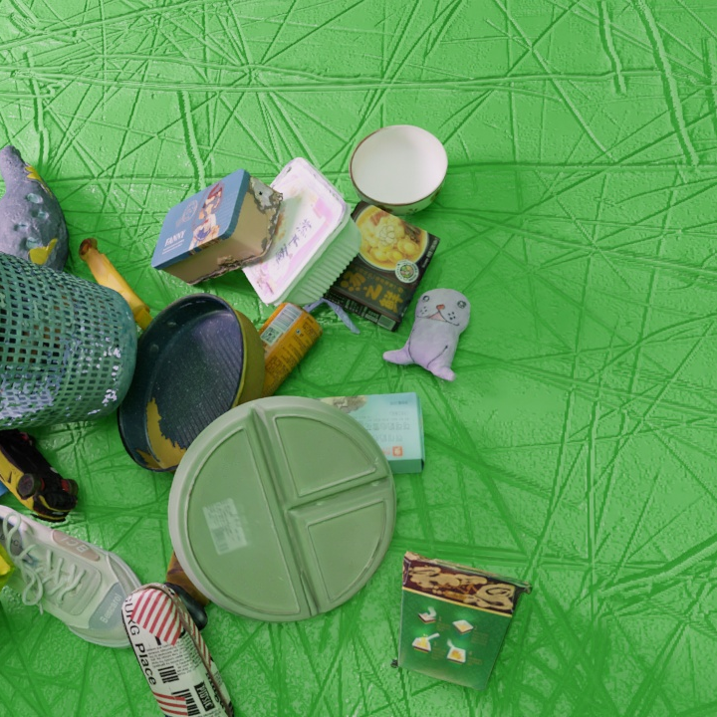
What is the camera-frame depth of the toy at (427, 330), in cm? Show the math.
Opposite edges: (451, 288), (425, 369)
True size parallel to the image plane ≈ 9.4 cm
Size in pixels = √((451 - 425)² + (369 - 288)²) = 85 px
Focal length ≈ 910 px
Distance = focal length × true size / size in pixels = 910 × 9.4 / 85 = 100.6 cm
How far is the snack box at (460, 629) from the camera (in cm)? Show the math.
Opposite edges: (404, 556), (528, 590)
True size parallel to the image plane ≈ 12.0 cm
Size in pixels = √((528 - 404)² + (590 - 556)²) = 129 px
Distance = focal length × true size / size in pixels = 910 × 12.0 / 129 = 84.7 cm
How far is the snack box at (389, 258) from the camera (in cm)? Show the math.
Opposite edges: (400, 217), (354, 314)
True size parallel to the image plane ≈ 12.2 cm
Size in pixels = √((400 - 354)² + (314 - 217)²) = 107 px
Distance = focal length × true size / size in pixels = 910 × 12.2 / 107 = 103.8 cm
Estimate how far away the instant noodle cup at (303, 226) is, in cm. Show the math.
Opposite edges: (337, 190), (255, 292)
True size parallel to the image plane ≈ 14.5 cm
Size in pixels = √((337 - 255)² + (292 - 190)²) = 131 px
Distance = focal length × true size / size in pixels = 910 × 14.5 / 131 = 100.7 cm
